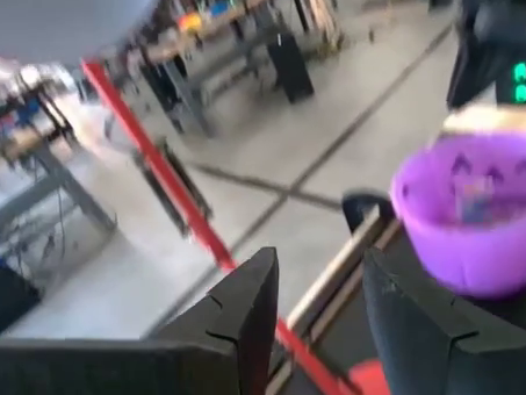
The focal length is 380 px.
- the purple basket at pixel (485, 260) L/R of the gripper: right
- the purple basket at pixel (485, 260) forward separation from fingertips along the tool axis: 0.25 m
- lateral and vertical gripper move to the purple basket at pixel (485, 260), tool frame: right 0.19 m, down 0.13 m
